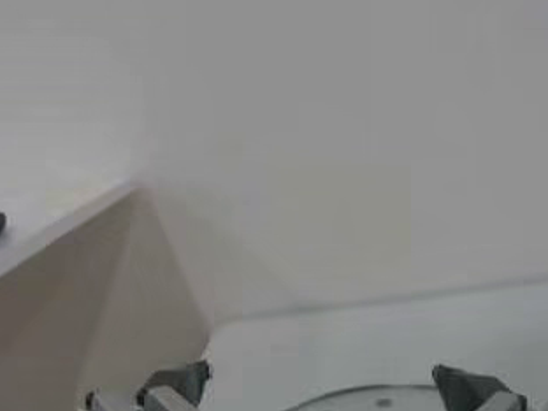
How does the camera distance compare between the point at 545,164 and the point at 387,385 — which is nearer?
the point at 387,385

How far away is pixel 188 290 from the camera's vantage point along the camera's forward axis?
0.750 m

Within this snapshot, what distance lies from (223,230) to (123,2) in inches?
11.15

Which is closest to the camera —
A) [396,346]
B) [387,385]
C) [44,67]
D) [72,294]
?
[387,385]

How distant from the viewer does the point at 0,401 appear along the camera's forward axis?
84.5cm

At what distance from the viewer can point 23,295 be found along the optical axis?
78.8 cm

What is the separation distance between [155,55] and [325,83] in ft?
0.643

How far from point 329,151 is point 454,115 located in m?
0.145

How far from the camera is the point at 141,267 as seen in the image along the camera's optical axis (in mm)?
750

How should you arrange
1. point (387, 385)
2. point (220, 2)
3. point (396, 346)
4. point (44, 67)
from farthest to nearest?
1. point (44, 67)
2. point (220, 2)
3. point (396, 346)
4. point (387, 385)

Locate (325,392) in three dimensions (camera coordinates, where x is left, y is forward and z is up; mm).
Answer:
(-50, 549, -181)

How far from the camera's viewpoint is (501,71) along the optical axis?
0.621 m

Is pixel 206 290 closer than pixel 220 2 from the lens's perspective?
No

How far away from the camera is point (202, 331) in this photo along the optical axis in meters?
0.763

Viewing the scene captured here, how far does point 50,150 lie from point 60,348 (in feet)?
0.914

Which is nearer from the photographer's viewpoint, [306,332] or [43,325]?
[306,332]

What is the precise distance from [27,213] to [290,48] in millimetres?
328

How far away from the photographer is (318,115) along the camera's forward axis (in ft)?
2.174

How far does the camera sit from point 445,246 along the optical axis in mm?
683

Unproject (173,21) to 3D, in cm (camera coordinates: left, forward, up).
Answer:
(11.2, 65.7, 20.3)

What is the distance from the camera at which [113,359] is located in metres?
0.797

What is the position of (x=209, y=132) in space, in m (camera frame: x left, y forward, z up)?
(0.074, 0.687, 0.085)

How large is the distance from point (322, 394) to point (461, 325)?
0.583ft
